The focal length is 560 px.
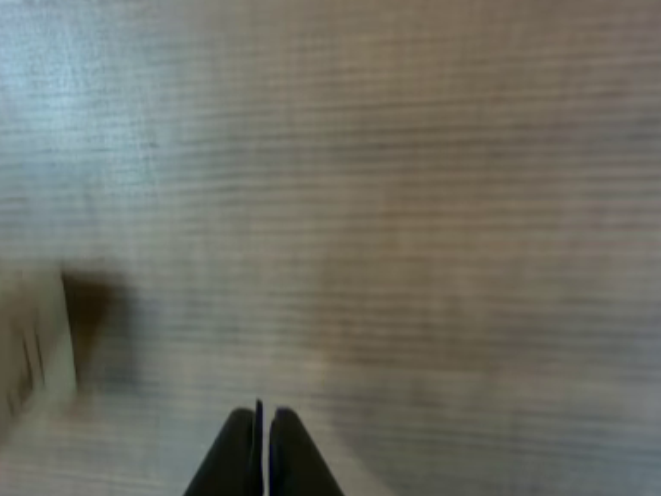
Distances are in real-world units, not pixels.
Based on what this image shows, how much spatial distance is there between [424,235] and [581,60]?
0.038 m

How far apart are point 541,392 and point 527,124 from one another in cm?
4.9

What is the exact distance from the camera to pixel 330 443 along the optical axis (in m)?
0.117

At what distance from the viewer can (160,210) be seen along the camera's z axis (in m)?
0.108

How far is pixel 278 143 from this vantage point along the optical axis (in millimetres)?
102

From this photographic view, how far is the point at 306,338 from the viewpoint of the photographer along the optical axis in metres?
0.111

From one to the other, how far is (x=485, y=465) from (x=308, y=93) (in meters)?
0.079

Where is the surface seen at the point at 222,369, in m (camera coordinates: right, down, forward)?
(-0.023, 0.026, 0.116)

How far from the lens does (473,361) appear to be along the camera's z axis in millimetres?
108

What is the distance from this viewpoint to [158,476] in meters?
0.125

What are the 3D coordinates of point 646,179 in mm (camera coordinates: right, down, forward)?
(51, -11, 97)

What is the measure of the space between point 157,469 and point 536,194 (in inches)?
3.89

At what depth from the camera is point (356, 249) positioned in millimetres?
106

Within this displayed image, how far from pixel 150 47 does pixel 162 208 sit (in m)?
0.031

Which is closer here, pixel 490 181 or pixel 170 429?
pixel 490 181

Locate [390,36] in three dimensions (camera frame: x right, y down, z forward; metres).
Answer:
(0.010, -0.036, 0.095)

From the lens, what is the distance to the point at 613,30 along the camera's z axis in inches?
3.60

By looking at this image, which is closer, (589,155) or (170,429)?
(589,155)

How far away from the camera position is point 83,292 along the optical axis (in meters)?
0.115

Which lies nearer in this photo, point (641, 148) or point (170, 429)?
point (641, 148)

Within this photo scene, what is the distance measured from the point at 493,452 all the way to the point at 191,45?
0.316 feet
